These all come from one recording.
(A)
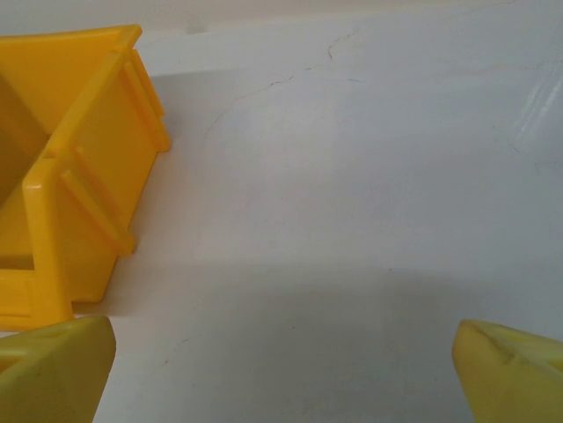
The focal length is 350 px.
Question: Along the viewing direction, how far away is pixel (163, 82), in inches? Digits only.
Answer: 12.9

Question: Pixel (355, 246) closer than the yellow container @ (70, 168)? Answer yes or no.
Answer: No.

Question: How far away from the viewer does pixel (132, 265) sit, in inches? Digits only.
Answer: 7.7

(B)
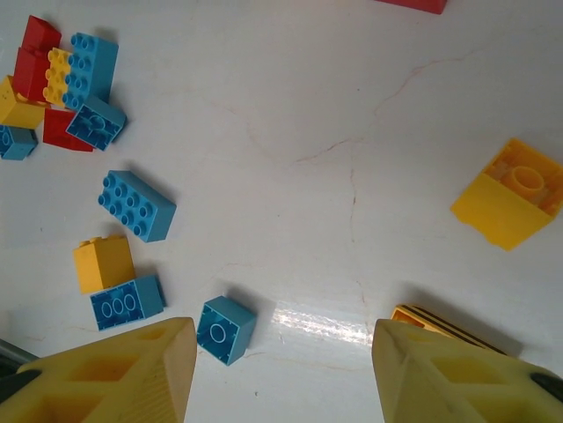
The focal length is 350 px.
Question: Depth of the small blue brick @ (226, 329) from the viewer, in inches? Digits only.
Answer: 8.9

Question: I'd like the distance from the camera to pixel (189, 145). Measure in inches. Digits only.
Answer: 10.2

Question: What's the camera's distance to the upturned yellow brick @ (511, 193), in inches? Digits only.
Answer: 5.4

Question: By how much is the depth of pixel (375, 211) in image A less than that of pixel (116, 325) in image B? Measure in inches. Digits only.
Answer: 3.1

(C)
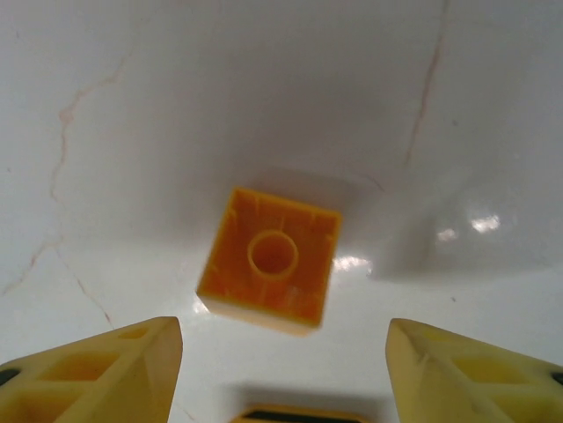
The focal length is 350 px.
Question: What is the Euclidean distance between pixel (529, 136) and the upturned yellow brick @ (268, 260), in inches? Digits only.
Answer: 2.9

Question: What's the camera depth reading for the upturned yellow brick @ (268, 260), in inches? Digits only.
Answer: 3.6

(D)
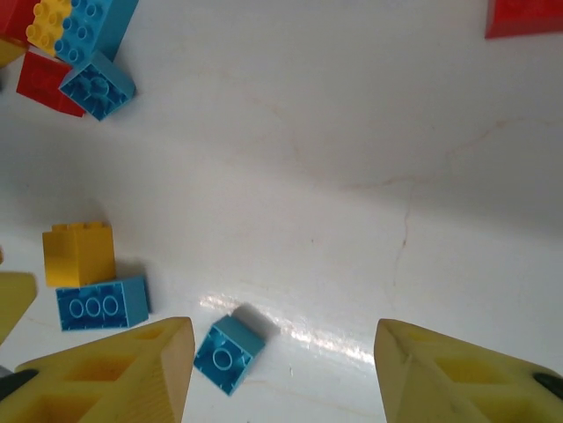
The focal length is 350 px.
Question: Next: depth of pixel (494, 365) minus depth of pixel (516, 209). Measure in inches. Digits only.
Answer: -4.0

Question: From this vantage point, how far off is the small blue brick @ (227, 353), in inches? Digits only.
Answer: 8.3

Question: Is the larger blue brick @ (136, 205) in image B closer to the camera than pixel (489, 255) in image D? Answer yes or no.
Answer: No.

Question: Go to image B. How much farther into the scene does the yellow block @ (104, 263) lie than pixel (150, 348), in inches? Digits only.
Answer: 8.1

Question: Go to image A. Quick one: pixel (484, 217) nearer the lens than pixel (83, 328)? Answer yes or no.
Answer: No.

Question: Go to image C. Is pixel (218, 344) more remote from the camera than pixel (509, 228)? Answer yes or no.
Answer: Yes.

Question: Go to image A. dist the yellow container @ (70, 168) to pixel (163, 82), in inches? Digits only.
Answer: 8.1

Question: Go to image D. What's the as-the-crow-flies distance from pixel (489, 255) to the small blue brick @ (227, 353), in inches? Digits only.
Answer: 6.2

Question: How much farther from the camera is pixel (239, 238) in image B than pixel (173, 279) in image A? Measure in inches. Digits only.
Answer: 2.2

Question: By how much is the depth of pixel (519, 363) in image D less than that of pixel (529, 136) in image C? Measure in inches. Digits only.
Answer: 0.8

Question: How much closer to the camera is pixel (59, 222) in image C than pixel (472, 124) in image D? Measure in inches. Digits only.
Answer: 2.2

